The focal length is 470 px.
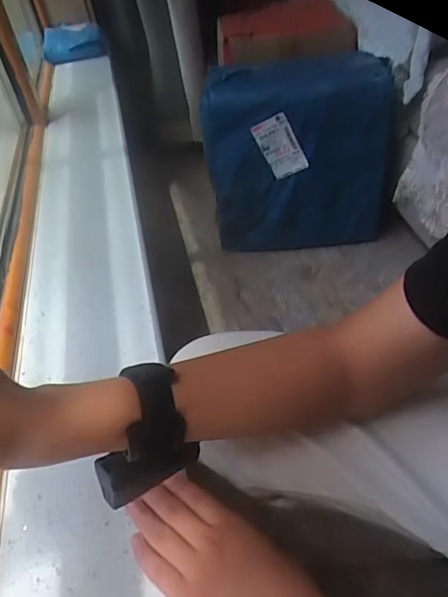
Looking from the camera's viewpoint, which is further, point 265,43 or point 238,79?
point 265,43

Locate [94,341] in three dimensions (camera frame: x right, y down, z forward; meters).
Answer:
(-0.148, 0.049, 0.539)

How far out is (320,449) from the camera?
38.7 centimetres

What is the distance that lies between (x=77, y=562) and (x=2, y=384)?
182 millimetres

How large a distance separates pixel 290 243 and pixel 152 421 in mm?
892

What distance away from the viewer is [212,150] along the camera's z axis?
1029 millimetres

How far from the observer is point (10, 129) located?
1.014 m

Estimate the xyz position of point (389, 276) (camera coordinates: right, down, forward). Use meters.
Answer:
(0.357, -0.048, 1.018)

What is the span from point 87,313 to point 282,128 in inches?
22.76

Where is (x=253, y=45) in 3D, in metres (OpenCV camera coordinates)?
(0.066, -0.569, 1.062)

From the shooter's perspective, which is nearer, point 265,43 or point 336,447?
point 336,447

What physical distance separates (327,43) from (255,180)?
1.071 ft

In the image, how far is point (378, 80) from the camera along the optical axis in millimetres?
917

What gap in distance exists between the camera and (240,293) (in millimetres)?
1109

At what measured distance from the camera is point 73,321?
572mm

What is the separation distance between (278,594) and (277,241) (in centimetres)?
89.5

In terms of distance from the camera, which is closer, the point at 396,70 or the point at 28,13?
the point at 396,70

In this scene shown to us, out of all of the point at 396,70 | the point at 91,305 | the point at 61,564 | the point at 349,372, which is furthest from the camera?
the point at 396,70

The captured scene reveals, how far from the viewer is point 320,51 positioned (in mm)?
1006

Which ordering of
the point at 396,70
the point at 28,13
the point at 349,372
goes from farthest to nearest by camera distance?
1. the point at 28,13
2. the point at 396,70
3. the point at 349,372

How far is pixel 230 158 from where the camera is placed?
3.356 ft

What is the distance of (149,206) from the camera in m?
1.520

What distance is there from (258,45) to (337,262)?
525 millimetres
